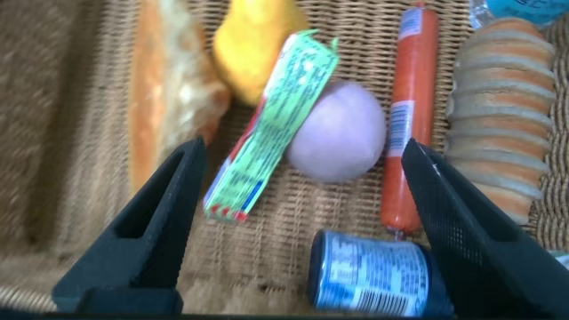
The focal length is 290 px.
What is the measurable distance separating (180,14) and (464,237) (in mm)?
180

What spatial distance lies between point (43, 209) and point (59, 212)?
1.2cm

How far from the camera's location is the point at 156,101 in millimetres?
167

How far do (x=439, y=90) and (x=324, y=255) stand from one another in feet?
0.548

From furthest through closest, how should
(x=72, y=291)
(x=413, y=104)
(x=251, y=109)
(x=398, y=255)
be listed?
(x=251, y=109) > (x=413, y=104) > (x=398, y=255) > (x=72, y=291)

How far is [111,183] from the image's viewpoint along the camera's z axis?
224mm

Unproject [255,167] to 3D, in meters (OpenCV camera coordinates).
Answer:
(-0.017, 0.003, 0.186)

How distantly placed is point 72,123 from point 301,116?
18.8 centimetres

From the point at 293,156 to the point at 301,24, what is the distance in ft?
0.271

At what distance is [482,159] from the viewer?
191mm

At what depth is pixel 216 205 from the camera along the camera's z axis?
0.637 feet

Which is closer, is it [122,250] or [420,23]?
[122,250]

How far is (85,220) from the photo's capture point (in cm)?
22.0

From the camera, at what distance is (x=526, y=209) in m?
0.185

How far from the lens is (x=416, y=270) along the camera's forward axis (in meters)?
0.169

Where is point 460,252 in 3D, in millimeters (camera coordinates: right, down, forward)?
(55, 28, 89)

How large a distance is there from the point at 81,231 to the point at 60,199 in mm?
30

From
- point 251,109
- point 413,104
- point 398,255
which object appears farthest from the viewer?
point 251,109

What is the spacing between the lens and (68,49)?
0.758ft

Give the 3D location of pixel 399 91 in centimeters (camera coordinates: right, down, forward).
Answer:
(8.5, -5.2, 21.0)

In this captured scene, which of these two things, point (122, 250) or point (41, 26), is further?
point (41, 26)

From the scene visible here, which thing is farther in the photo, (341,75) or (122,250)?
(341,75)

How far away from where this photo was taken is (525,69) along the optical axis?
190mm
